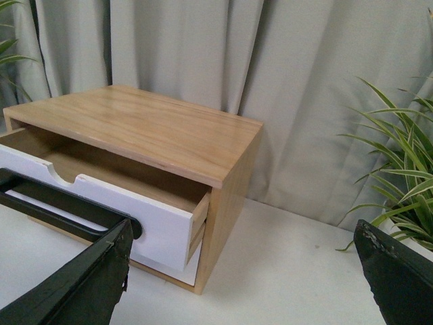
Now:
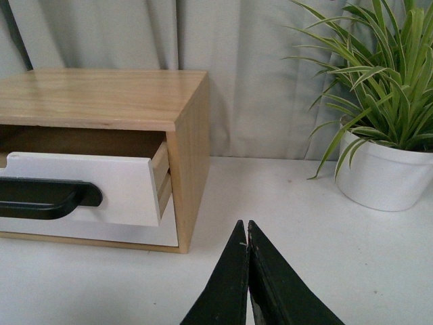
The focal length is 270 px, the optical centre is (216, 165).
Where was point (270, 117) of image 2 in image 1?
[313, 178]
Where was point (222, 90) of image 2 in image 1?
[273, 142]
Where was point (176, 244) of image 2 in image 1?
[192, 283]
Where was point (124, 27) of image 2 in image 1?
[198, 68]
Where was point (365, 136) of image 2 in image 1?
[407, 230]
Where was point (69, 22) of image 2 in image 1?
[153, 52]
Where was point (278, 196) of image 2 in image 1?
[302, 259]
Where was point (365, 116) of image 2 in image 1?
[412, 209]
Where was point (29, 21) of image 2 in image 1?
[121, 46]
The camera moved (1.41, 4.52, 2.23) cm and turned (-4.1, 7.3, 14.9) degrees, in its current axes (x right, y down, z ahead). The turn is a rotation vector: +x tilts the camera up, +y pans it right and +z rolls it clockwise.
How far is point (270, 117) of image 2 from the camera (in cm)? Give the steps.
Match in image 1: (313, 178)
Lens distortion: small
Without the rotation = (313, 178) rotated by (4.1, -7.3, -14.9) degrees = (274, 139)
Disparity in y = 139 − 117 = 22 px
Pixels from centre = 139 − 165 = -26 px
Depth = (focal length × move down − pixels from centre × move ahead) / disparity = (270 × 4.52 − (-26) × 2.23) / 22 = (1220.4 − (-57.98)) / 22 = 1278.38 / 22 = 58.1 cm
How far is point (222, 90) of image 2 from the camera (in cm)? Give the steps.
Match in image 1: (273, 142)
Lens distortion: small
Without the rotation = (273, 142) rotated by (4.1, -7.3, -14.9) degrees = (228, 114)
Disparity in y = 114 − 90 = 24 px
Pixels from centre = 114 − 165 = -51 px
Depth = (focal length × move down − pixels from centre × move ahead) / disparity = (270 × 4.52 − (-51) × 2.23) / 24 = (1220.4 − (-113.73)) / 24 = 1334.13 / 24 = 55.6 cm
